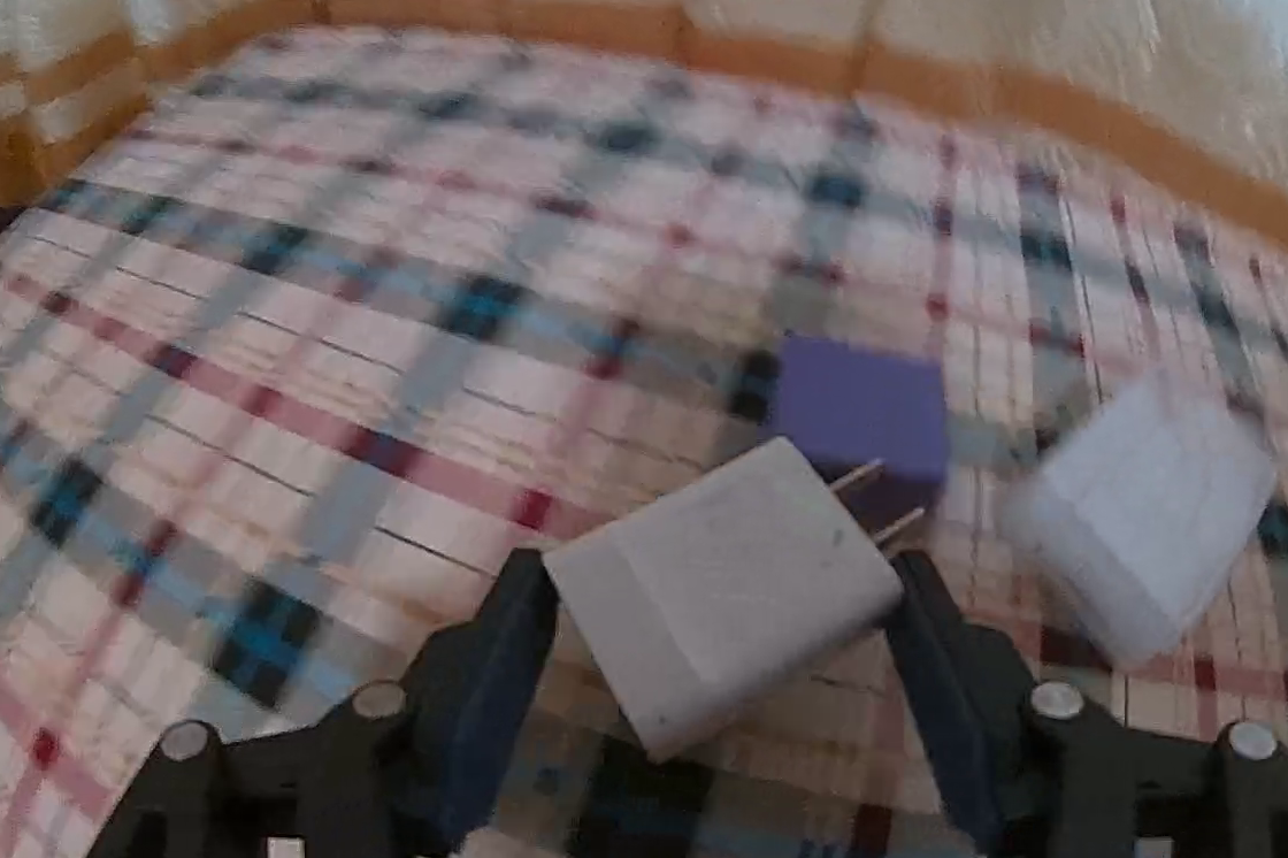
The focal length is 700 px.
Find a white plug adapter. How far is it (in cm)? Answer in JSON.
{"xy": [729, 597], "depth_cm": 10.3}
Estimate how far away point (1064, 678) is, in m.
0.131
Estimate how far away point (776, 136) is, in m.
0.278
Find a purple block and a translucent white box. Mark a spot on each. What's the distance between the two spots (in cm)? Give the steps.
Purple block: pixel (861, 416), depth ≈ 14.9 cm
Translucent white box: pixel (1139, 519), depth ≈ 13.7 cm
Difference in the image plane ≈ 6.9 cm
Depth difference = 14.9 − 13.7 = 1.2 cm
Total distance = √(difference in the image plane² + depth difference²) = √(6.9² + 1.2²) = 7.0 cm
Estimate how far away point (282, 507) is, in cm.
13.7
